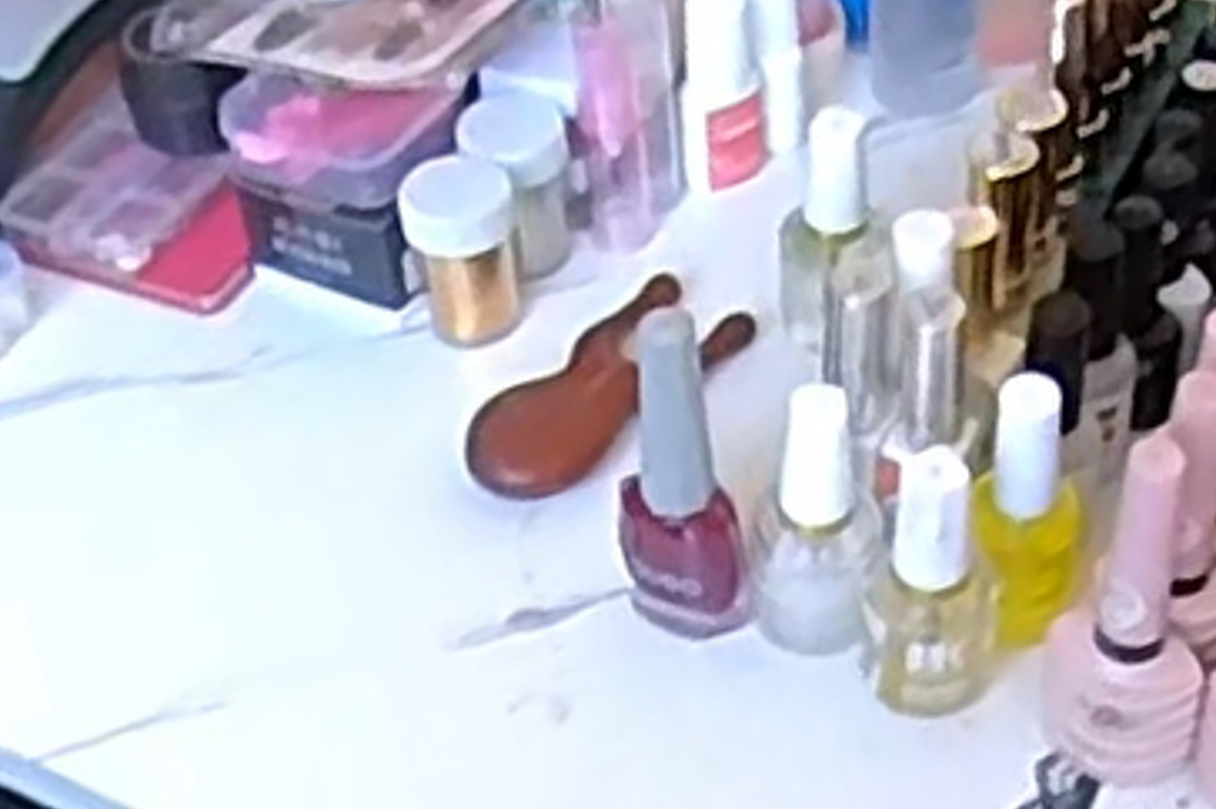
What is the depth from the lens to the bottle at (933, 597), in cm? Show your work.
Edge pixels: (933, 446), (933, 717)
Physical size across the line of sight: about 6.3 cm
Size in pixels = 717 - 446 = 271 px
Focal length: about 2060 px
Depth = focal length * physical size / size in pixels = 2060 * 6.3 / 271 = 47.9 cm
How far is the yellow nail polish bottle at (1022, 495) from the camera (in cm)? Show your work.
Edge pixels: (1001, 385), (1049, 629)
Physical size across the line of sight: about 5.9 cm
Size in pixels = sqrt((1049 - 1001)^2 + (629 - 385)^2) = 249 px
Depth = focal length * physical size / size in pixels = 2060 * 5.9 / 249 = 48.8 cm
